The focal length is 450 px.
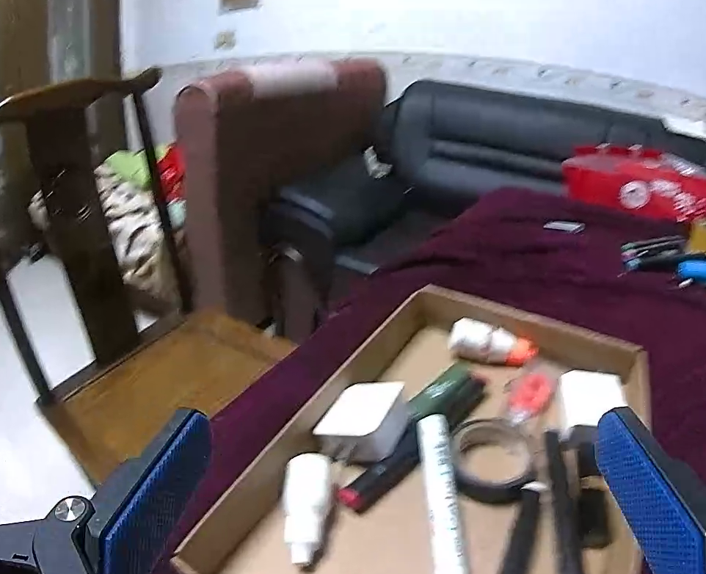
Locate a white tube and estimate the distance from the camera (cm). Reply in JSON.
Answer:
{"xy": [448, 528], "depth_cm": 21.0}

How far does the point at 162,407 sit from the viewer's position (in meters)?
0.675

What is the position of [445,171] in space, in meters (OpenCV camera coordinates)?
(0.326, -0.413, 1.549)

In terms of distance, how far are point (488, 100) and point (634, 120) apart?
1.789 ft

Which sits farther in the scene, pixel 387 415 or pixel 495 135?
pixel 495 135

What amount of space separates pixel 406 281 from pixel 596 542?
1.038 ft

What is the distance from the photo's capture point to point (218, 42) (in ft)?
7.281

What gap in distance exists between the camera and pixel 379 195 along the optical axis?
1510 millimetres

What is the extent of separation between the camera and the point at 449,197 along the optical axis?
153.3cm

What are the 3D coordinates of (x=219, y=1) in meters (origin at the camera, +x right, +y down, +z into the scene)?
(-0.797, -1.587, 2.096)

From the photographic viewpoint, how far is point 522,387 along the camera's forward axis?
1.039 feet

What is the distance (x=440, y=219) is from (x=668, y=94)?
103.1cm

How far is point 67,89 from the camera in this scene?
0.589 metres

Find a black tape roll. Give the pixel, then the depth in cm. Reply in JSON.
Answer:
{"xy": [490, 466], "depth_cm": 26.4}

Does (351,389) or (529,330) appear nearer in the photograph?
(351,389)

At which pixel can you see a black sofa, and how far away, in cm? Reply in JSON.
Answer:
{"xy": [508, 139], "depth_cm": 145.0}

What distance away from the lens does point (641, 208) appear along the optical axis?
0.992 m

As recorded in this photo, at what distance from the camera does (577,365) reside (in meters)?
0.337

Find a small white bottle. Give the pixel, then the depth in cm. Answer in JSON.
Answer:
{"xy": [305, 503], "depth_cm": 22.5}

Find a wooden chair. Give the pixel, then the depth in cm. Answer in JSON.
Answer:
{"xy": [52, 227], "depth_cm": 64.1}

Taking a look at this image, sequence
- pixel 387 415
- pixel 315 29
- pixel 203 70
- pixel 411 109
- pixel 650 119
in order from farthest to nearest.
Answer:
1. pixel 203 70
2. pixel 315 29
3. pixel 411 109
4. pixel 650 119
5. pixel 387 415

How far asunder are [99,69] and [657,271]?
10.714 ft

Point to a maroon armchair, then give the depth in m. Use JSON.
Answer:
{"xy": [265, 169], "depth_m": 1.384}
